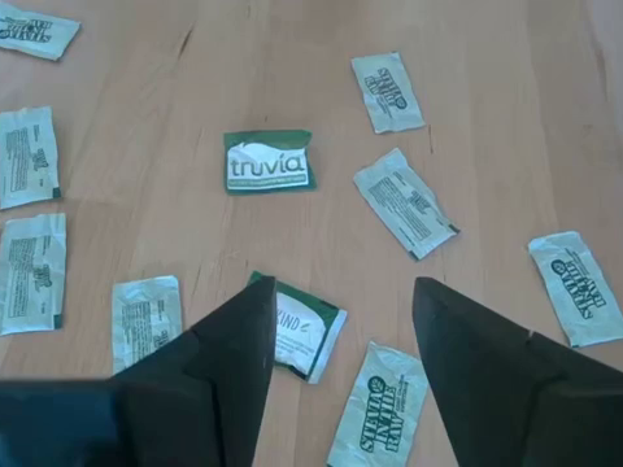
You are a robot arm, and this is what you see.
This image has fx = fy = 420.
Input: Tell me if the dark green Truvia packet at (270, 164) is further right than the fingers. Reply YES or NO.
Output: NO.
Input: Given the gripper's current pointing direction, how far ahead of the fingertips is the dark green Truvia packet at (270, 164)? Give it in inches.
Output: 5.7 inches.
